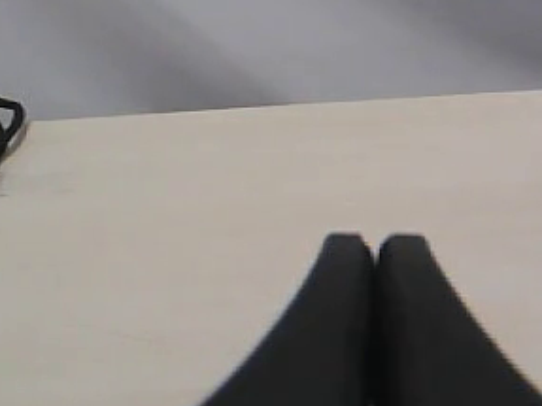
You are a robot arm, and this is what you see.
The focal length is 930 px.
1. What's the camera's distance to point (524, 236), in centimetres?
50.0 centimetres
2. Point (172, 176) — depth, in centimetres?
61.5 centimetres
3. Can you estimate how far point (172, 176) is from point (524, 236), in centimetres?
23.3 centimetres
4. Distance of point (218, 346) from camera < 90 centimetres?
Yep
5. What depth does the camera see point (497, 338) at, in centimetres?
43.5 centimetres
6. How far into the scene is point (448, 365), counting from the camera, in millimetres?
85 millimetres
